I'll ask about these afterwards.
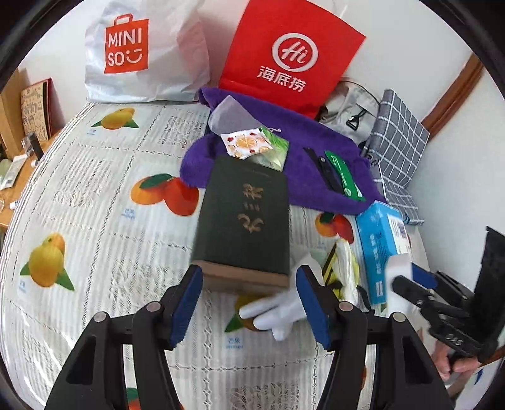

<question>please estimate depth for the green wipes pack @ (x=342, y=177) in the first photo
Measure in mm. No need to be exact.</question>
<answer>Looks like 345 mm.</answer>
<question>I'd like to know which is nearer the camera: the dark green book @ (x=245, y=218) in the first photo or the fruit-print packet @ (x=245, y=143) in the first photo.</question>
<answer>Pretty sure it's the dark green book.</answer>
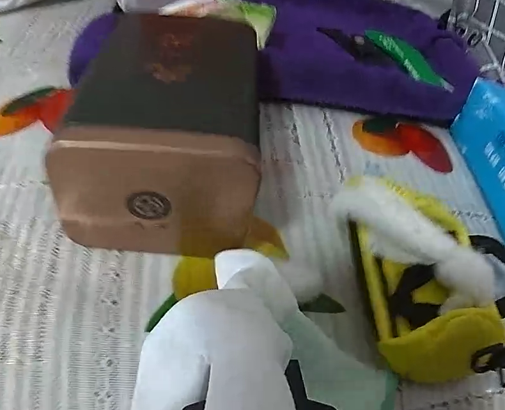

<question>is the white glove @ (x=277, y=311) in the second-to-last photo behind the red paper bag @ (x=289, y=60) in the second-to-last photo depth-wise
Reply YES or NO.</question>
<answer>NO</answer>
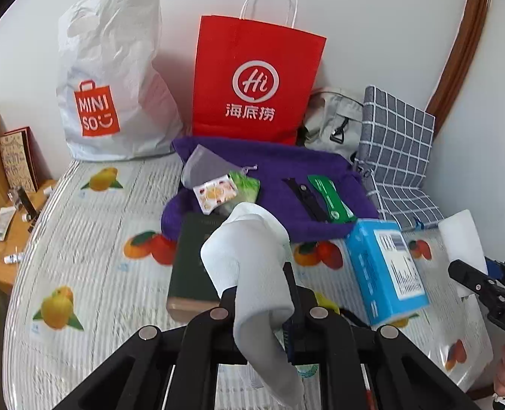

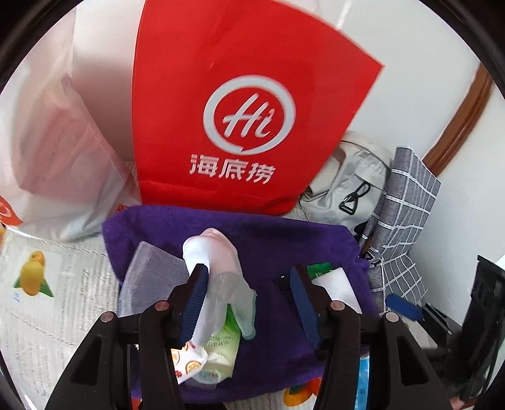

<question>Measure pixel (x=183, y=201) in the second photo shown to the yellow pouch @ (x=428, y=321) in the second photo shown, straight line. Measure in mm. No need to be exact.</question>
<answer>110 mm</answer>
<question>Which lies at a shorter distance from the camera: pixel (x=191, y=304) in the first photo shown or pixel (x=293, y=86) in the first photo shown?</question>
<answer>That would be pixel (x=191, y=304) in the first photo shown.</answer>
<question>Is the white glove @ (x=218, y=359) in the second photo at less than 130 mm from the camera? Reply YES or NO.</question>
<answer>YES</answer>
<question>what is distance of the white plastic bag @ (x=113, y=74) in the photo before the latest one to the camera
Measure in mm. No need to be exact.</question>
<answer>I'd say 253 mm.</answer>
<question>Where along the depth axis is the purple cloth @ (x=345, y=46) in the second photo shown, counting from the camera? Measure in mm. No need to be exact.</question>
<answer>It's 344 mm away.</answer>
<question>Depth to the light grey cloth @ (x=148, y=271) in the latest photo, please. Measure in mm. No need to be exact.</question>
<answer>165 mm or so.</answer>
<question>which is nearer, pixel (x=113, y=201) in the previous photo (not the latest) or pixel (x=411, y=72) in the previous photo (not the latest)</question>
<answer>Pixel (x=113, y=201) in the previous photo (not the latest), by the look of it.</answer>
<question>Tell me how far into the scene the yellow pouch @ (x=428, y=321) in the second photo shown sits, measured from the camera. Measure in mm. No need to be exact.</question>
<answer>The depth is 145 mm.</answer>
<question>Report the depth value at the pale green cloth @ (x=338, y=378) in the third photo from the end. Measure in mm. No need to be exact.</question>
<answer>Somewhere near 142 mm.</answer>
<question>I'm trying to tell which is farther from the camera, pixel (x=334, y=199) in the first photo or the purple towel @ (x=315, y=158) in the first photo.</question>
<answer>The purple towel @ (x=315, y=158) in the first photo, it's more distant.</answer>
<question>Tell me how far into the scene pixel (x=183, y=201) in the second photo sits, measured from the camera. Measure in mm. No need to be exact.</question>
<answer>It's roughly 147 mm from the lens.</answer>
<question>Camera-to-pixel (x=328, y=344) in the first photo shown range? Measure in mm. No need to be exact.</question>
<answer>That's 59 mm.</answer>
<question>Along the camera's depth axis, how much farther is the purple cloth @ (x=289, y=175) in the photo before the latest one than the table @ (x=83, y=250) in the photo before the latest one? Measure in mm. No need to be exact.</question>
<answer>186 mm.</answer>
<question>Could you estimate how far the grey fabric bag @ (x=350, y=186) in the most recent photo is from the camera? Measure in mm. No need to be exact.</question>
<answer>281 mm from the camera.</answer>
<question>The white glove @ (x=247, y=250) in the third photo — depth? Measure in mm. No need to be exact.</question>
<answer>95 mm from the camera.</answer>
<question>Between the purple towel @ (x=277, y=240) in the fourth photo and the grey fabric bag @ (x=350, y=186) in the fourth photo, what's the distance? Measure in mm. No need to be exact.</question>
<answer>About 148 mm apart.</answer>
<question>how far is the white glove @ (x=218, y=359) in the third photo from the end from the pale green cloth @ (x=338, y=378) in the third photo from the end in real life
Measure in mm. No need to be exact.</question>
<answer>About 79 mm.</answer>
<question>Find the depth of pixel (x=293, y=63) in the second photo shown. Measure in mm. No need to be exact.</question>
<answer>The camera is 242 mm from pixel (x=293, y=63) in the second photo shown.</answer>
